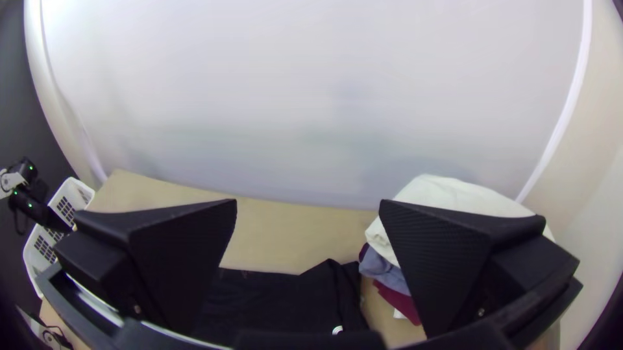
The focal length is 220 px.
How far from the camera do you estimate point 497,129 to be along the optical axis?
38.3 cm

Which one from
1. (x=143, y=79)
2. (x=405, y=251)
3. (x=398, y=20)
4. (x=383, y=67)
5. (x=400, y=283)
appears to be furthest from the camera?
(x=143, y=79)

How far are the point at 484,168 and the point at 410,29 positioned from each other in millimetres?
411

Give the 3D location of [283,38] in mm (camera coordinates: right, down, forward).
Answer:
(-49, -192, 352)

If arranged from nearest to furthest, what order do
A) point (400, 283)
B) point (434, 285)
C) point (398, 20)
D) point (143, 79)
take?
point (434, 285) → point (400, 283) → point (398, 20) → point (143, 79)

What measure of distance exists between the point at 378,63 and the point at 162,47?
455 millimetres

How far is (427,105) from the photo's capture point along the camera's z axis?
15.30 inches

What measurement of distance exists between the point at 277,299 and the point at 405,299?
21.5 centimetres

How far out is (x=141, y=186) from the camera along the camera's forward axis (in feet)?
1.792

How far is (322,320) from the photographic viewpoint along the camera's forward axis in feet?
0.950

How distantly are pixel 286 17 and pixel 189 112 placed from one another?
329 millimetres

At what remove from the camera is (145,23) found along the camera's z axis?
330 millimetres

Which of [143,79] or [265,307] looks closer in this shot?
[265,307]

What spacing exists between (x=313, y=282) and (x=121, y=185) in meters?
0.696

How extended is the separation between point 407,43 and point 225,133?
0.437 metres

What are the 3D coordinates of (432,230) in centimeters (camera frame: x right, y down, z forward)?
(4.0, 2.7, 6.3)

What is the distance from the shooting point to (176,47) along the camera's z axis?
0.375m

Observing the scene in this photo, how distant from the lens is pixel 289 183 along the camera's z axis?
0.576m

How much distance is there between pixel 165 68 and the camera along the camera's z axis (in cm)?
41.2

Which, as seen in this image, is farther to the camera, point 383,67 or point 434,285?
point 383,67

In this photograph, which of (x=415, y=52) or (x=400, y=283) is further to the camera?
(x=415, y=52)

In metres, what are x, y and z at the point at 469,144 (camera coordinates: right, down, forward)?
(0.365, -0.009, 0.423)

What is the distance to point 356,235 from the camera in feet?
1.404
